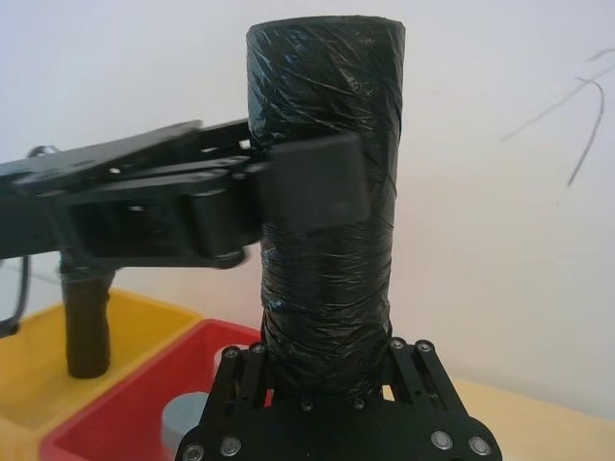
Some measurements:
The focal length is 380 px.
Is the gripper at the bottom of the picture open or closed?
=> It can't be told for sure.
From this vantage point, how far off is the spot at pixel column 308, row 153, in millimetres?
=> About 92 mm.
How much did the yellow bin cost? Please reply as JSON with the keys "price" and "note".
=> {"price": null, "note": "The photo doesn't show what the yellow bin cost."}
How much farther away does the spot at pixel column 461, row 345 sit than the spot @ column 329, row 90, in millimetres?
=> About 357 mm.
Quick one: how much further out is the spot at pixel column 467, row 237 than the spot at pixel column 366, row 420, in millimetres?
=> About 317 mm.
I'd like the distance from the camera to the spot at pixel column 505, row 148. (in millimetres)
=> About 386 mm.
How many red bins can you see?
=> Just one.
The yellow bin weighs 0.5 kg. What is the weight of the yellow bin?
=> The yellow bin weighs 0.5 kg.
